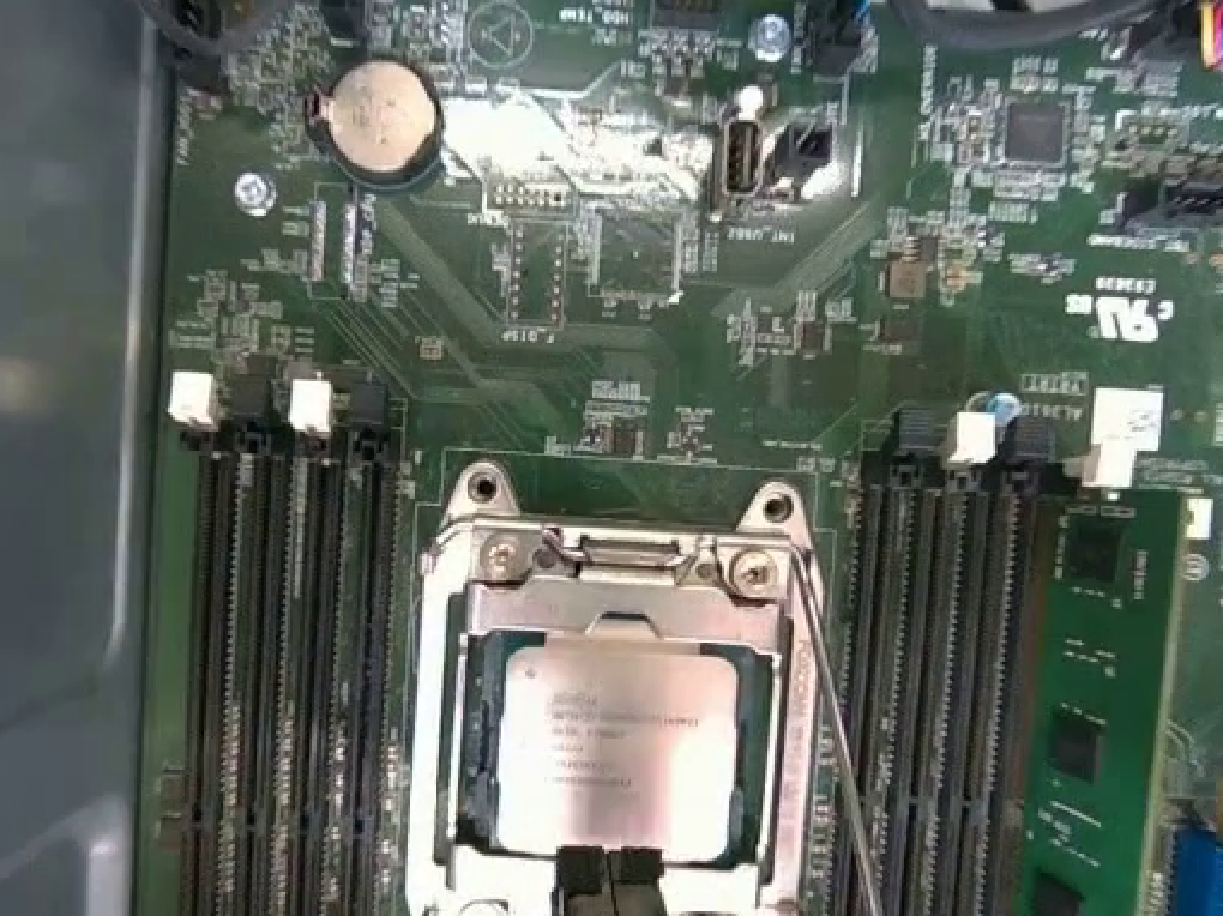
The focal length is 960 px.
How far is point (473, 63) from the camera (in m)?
0.18
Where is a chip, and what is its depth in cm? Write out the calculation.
Pixel: (1034, 123)
Endpoints: (1035, 101), (1035, 161)
Span in pixels = 161 - 101 = 60 px
True span ≈ 1.1 cm
Distance from the camera = focal length * true span / span in pixels = 960 * 1.1 / 60 = 17.6 cm
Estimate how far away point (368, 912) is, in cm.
18.3
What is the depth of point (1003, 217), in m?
0.18
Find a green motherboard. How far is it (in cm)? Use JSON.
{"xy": [711, 269], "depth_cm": 17.9}
